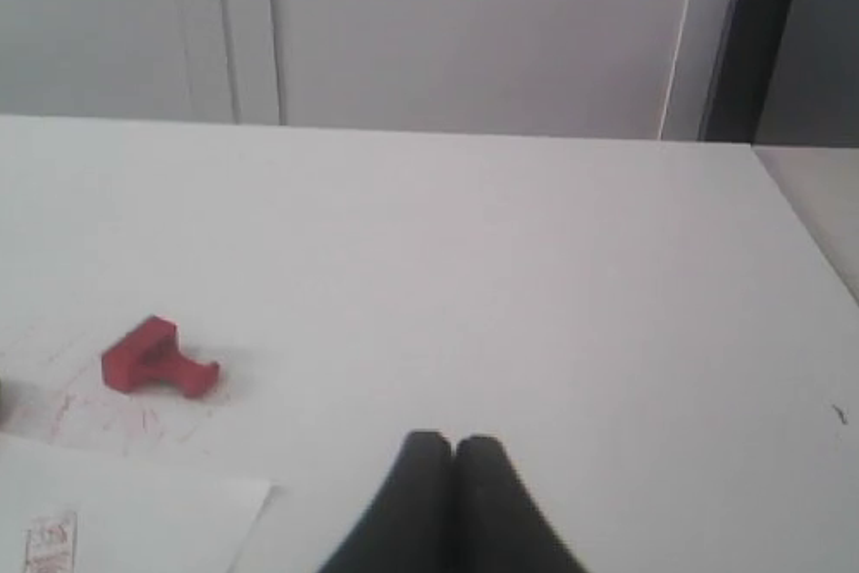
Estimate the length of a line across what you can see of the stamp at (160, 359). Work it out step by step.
True size ≈ 3.7 cm
Endpoints: (159, 385), (164, 318)
Size in the image = √((164 - 159)² + (385 - 318)²) = 67 px
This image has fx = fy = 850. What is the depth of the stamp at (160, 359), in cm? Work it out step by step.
Depth = focal length · true size / size in the image = 850 · 3.7 / 67 = 46.9 cm
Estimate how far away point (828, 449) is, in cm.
42.6
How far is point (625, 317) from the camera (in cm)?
51.9
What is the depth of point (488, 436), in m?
0.101
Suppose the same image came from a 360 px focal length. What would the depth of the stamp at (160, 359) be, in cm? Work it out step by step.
Depth = focal length · true size / size in the image = 360 · 3.7 / 67 = 19.9 cm
